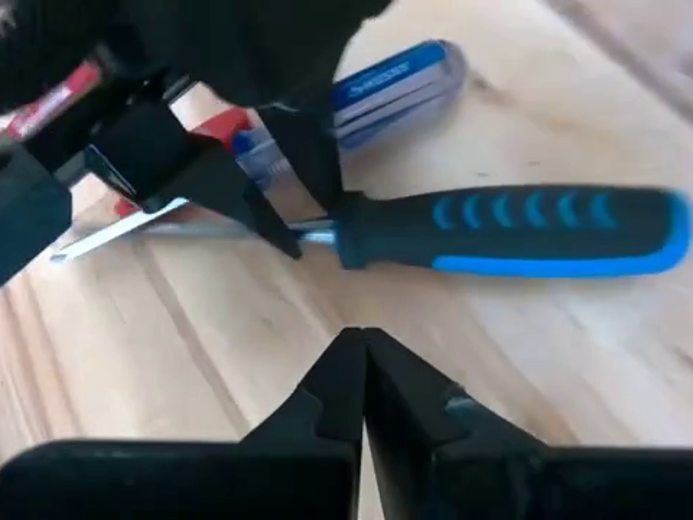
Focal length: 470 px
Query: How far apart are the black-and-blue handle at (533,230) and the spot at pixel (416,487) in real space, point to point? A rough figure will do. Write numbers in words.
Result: thirteen centimetres
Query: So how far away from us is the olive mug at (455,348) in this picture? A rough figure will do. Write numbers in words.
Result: no olive mug in this image
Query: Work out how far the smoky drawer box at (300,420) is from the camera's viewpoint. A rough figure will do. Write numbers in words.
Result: not visible
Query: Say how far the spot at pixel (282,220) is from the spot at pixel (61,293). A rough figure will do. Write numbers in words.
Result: twelve centimetres
